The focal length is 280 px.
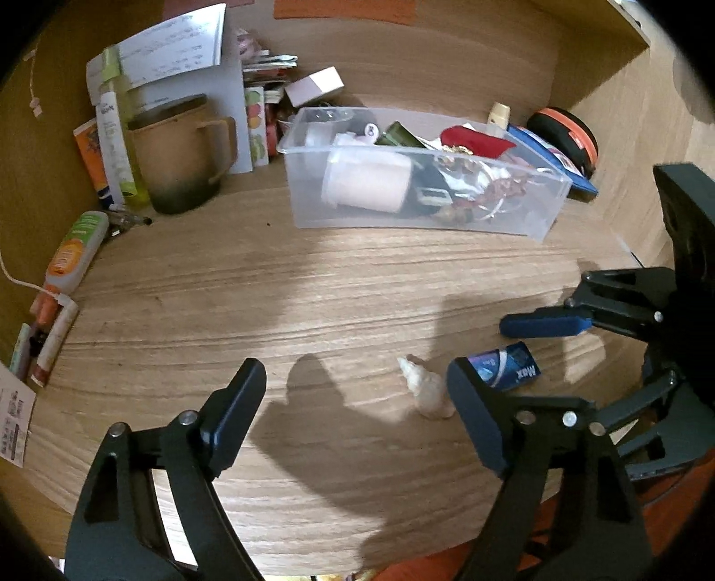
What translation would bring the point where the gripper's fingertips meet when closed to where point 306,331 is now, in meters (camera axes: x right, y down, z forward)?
(-0.028, -0.010, 0.029)

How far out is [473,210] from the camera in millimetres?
217

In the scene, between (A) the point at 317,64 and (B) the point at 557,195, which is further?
(A) the point at 317,64

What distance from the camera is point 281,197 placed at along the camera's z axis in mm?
261

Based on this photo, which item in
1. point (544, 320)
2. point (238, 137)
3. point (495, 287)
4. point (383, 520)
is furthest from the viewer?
point (238, 137)

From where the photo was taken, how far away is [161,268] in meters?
0.187

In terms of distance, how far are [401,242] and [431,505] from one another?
0.186m

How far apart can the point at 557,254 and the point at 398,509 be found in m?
0.269

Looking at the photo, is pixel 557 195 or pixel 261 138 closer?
pixel 557 195

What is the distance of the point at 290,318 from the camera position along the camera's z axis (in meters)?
0.165

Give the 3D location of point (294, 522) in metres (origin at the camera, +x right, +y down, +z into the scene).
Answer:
(-0.027, 0.105, 0.089)

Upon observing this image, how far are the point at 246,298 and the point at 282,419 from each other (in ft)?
0.278

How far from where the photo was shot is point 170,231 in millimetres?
220

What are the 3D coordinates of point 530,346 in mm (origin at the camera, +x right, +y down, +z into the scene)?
(120, 38, 158)

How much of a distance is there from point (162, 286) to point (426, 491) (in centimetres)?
21.9

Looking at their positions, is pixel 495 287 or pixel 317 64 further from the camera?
pixel 317 64

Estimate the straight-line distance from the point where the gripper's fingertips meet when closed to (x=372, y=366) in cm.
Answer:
2.0

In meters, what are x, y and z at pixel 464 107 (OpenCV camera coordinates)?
(0.192, -0.319, 0.378)

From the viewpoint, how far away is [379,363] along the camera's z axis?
148 millimetres

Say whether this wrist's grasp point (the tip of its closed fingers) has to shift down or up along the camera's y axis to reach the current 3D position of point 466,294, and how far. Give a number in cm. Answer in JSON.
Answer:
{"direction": "up", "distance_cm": 3.1}

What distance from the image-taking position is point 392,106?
0.371 metres

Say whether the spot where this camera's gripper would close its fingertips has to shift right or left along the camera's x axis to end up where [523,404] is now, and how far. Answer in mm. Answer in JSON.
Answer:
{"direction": "right", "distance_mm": 53}

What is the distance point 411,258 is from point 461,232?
68 millimetres

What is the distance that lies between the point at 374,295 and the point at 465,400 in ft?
0.344

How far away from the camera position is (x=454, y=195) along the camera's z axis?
0.671ft

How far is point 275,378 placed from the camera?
138 millimetres

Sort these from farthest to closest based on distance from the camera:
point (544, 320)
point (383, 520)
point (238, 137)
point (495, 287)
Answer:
point (238, 137) → point (495, 287) → point (544, 320) → point (383, 520)
